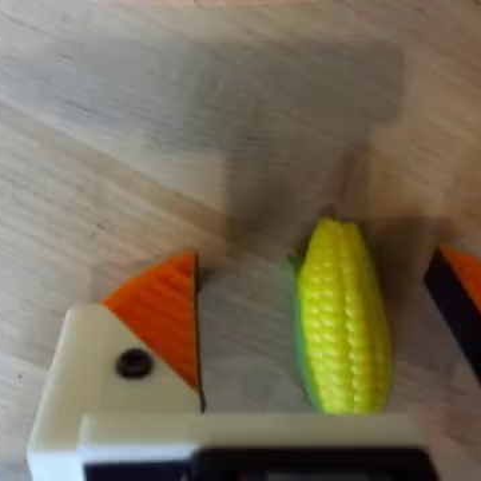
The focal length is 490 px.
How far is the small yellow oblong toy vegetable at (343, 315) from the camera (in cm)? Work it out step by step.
Real size ≈ 3.1 cm
Edge pixels: (299, 315), (384, 315)
Apparent size = 384 - 299 = 85 px
Depth = focal length · real size / apparent size = 490 · 3.1 / 85 = 17.9 cm
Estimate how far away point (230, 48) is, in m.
0.18
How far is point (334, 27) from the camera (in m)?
0.19
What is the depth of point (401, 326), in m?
0.21
